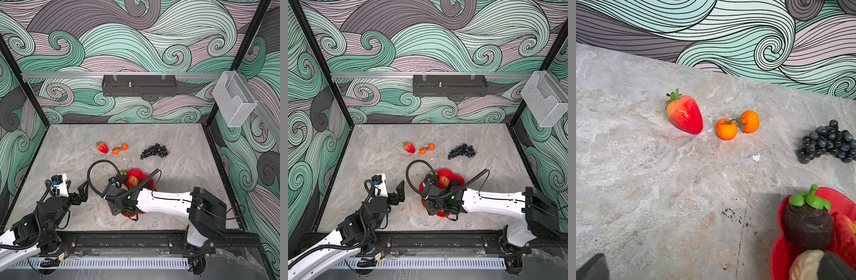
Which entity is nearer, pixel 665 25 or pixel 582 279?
pixel 582 279

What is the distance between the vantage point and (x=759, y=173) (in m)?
0.41

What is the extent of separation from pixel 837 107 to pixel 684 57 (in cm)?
50.6

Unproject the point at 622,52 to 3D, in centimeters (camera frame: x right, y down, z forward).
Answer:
(-25.0, -21.9, 58.4)

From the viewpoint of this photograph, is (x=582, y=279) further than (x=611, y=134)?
No

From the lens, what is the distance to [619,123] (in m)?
0.39

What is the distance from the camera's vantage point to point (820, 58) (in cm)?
71.3

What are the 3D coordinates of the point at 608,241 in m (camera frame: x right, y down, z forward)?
(-0.124, 0.110, 0.258)

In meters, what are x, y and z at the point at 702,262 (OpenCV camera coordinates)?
(-0.018, 0.139, 0.274)

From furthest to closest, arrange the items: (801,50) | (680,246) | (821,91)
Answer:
(821,91) > (801,50) > (680,246)

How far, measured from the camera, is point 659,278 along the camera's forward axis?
9.80 inches

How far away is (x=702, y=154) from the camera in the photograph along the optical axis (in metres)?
0.40

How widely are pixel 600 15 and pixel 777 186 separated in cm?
54.3

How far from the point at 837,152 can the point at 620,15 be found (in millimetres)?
599

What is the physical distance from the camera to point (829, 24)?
0.65 meters

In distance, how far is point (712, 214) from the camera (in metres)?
0.32

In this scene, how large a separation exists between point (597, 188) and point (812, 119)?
0.54 meters

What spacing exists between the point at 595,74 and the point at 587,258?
1.162 feet

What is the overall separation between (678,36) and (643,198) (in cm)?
44.1

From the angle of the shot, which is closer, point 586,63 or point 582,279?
point 582,279

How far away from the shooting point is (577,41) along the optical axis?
1.807 ft

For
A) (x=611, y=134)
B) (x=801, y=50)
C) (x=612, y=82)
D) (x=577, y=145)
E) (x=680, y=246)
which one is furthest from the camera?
(x=801, y=50)

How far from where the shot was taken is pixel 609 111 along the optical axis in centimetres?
40.2
